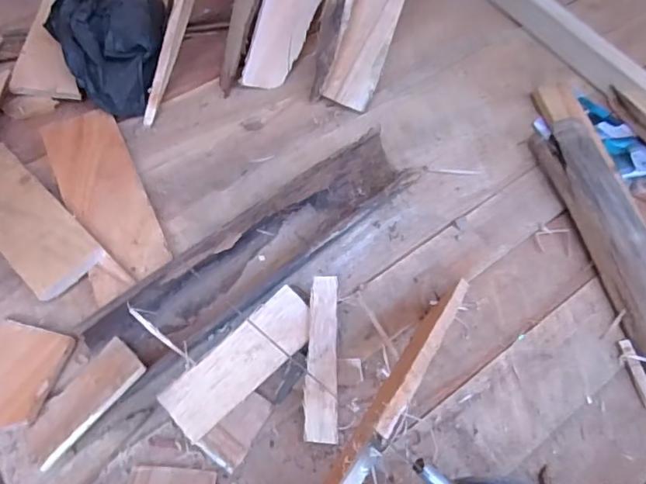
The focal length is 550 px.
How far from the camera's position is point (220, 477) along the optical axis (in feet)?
1.776

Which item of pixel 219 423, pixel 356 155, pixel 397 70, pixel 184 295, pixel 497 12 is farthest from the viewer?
pixel 497 12

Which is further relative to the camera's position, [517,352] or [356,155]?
[356,155]

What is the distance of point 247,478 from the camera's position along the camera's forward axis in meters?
0.544

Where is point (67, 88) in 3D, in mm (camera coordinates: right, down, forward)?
(-354, -213, 761)

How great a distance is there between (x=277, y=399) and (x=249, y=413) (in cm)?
3.1

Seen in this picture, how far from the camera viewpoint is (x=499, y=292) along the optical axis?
0.662 m

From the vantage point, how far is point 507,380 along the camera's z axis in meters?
0.600

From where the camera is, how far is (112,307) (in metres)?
0.573

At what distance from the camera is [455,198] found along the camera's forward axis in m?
0.725

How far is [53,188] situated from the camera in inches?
26.89

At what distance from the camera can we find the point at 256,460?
55.3cm

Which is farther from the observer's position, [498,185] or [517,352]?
[498,185]

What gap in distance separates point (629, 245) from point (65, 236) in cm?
65.8

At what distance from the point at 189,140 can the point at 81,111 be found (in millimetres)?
155

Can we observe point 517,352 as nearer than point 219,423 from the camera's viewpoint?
No

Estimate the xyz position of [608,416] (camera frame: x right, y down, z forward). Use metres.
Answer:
(0.304, 0.187, 0.586)

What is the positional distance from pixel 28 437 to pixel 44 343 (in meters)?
0.094

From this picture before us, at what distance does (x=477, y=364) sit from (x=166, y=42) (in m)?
0.564

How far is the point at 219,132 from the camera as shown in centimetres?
77.8

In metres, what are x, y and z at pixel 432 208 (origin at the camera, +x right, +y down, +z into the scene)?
(0.144, -0.044, 0.718)

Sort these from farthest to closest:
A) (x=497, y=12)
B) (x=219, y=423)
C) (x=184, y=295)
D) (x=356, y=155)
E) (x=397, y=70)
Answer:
1. (x=497, y=12)
2. (x=397, y=70)
3. (x=356, y=155)
4. (x=184, y=295)
5. (x=219, y=423)

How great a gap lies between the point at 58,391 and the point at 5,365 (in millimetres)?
60
